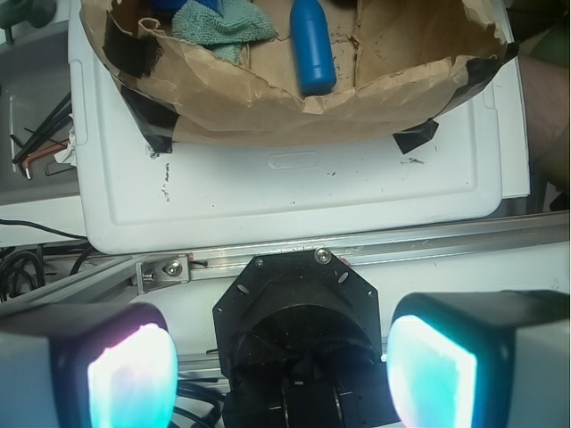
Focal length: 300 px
Give me the depth of the spot at pixel 115,108. Round it. Answer: 27 cm
Can you estimate how far the spot at pixel 527,233 is from the spot at pixel 120,113? Round it. Answer: 41 cm
Depth estimate for the spot at pixel 120,113, please. Round it. Answer: 27 cm
Is the separation between the spot at pixel 335,20 and the camera under 50 cm? Answer: yes
How far is the spot at pixel 105,245 located from the spot at pixel 414,157? Round it. Answer: 30 cm
Depth to the spot at pixel 414,157, please. Round it. Answer: 27 cm
Depth estimate for the spot at pixel 105,245, please. Round it. Answer: 27 cm
How much distance separates the camera from the spot at pixel 244,245? Round it. Answer: 27 cm
